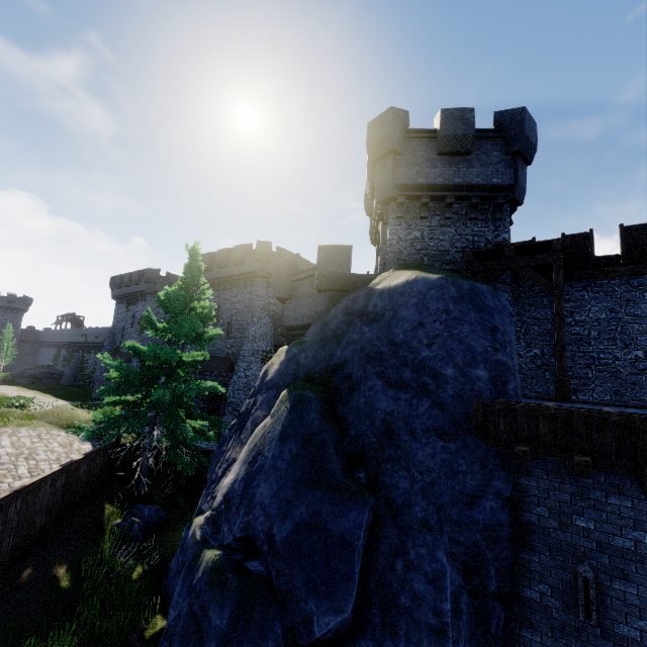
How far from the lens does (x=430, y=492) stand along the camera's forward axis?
7297mm

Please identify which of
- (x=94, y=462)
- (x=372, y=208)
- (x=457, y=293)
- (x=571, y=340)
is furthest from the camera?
(x=372, y=208)

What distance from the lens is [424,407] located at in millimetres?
8211

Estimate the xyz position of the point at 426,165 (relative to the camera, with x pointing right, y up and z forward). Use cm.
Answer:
(428, 659, 1348)

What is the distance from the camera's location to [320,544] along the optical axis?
273 inches

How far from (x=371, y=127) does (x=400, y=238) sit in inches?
199

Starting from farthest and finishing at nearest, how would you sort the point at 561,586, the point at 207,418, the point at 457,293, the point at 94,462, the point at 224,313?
1. the point at 224,313
2. the point at 207,418
3. the point at 94,462
4. the point at 457,293
5. the point at 561,586

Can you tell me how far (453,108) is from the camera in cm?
1318

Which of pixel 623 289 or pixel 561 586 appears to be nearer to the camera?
pixel 561 586

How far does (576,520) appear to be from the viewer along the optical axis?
6.54m

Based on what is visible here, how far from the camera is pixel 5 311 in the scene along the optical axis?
2638 inches

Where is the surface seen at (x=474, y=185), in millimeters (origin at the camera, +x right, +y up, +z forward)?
(6143, 5609, 13148)

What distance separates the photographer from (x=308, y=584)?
21.4 feet

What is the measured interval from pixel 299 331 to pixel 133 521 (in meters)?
9.11

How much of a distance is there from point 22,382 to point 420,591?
72.6 metres

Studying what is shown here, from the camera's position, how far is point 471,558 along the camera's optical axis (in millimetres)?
6922

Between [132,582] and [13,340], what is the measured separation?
76327mm

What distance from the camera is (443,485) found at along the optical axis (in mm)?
7324

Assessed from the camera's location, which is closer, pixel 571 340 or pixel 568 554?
pixel 568 554

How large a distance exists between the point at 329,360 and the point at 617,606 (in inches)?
316

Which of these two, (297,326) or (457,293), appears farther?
(297,326)

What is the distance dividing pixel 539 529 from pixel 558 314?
20.6 ft

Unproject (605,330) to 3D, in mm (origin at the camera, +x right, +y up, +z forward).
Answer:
(10512, -245, 12078)
